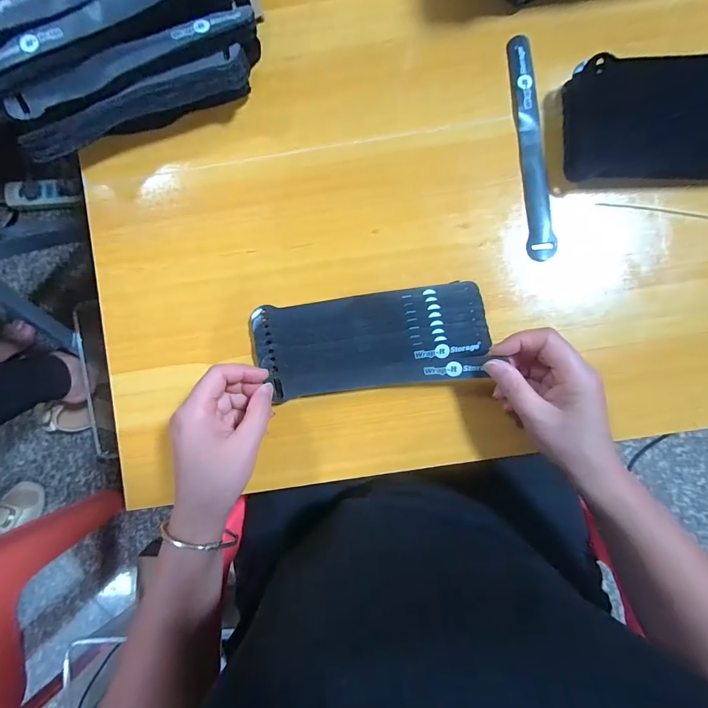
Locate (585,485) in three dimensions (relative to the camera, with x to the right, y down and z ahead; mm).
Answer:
(167, 95, 272)

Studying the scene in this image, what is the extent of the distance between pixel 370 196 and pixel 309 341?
0.469 ft

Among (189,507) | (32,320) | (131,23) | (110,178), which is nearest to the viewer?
(189,507)

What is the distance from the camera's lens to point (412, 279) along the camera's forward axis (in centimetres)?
34.0

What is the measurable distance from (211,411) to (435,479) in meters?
0.207

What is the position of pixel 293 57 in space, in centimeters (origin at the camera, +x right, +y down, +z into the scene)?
(-5.9, -28.8, 36.6)

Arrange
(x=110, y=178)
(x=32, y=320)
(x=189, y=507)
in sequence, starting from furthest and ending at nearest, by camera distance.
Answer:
(x=32, y=320) > (x=110, y=178) > (x=189, y=507)

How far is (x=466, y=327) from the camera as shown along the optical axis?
1.084ft

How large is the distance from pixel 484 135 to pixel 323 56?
0.176m

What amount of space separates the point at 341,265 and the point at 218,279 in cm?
11.3

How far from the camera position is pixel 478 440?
1.081 feet

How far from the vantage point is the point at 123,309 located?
0.344 meters

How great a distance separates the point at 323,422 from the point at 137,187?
10.96 inches

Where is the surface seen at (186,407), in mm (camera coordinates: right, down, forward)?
(-120, 38, 270)

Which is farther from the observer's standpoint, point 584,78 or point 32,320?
point 32,320

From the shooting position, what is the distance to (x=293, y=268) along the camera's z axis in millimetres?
341

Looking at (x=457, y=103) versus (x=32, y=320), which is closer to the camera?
(x=457, y=103)

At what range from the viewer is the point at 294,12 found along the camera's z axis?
36.8cm

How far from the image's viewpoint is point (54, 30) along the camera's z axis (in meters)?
0.290

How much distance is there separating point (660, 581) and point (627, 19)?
1.630ft

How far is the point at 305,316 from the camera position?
337mm

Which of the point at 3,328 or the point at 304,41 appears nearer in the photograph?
the point at 304,41

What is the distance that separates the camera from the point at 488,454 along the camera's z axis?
326 millimetres
